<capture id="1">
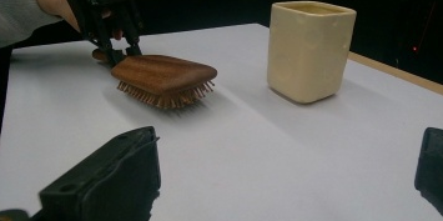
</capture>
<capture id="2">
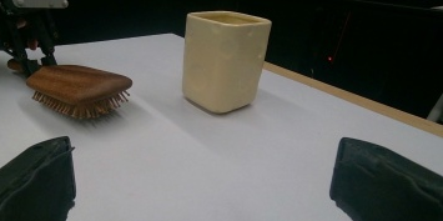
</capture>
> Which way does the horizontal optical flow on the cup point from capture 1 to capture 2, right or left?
left
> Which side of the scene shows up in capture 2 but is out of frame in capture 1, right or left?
right
